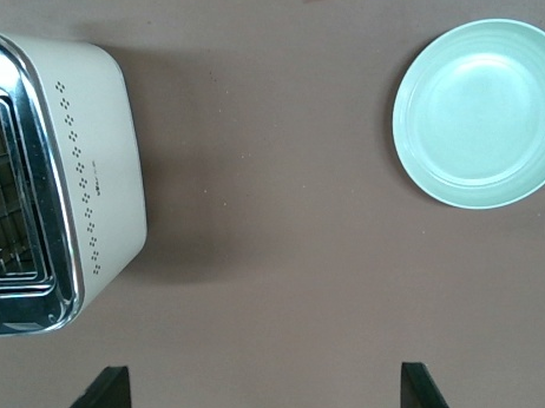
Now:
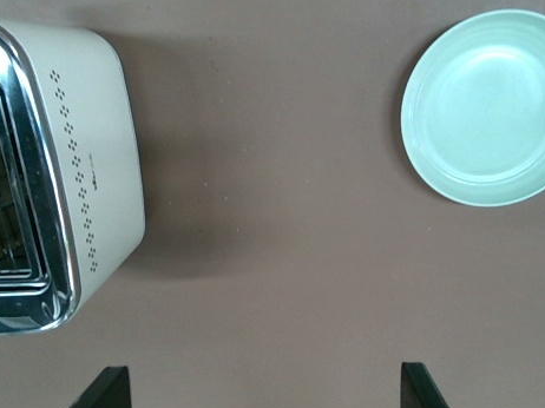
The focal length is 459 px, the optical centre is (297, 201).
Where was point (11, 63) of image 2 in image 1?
[19, 75]
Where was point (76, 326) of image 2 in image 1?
[79, 328]
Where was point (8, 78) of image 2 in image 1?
[17, 89]
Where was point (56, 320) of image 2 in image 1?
[59, 321]
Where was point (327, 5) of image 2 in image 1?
[320, 17]
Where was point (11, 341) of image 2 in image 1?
[16, 343]
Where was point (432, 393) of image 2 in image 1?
on the gripper
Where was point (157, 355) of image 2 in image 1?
[159, 360]
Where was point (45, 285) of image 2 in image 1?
[50, 287]
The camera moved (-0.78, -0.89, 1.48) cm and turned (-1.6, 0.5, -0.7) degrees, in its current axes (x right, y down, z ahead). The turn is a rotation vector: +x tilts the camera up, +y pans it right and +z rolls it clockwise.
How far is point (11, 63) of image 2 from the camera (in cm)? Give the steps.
Same point in image 1: (19, 75)
Lens distortion: small
With the camera's turn undone = (19, 75) rotated by (1.6, -0.5, 0.7) degrees = (13, 57)
Shift in y = 57 - 63 = -6 px, too small to triangulate
Estimated depth ≈ 30.7 cm
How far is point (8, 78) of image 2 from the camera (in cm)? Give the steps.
Same point in image 1: (17, 89)
Lens distortion: small
With the camera's turn undone = (17, 89) rotated by (1.6, -0.5, 0.7) degrees = (11, 71)
Shift in y = 71 - 78 = -7 px, too small to triangulate
Estimated depth ≈ 30.9 cm
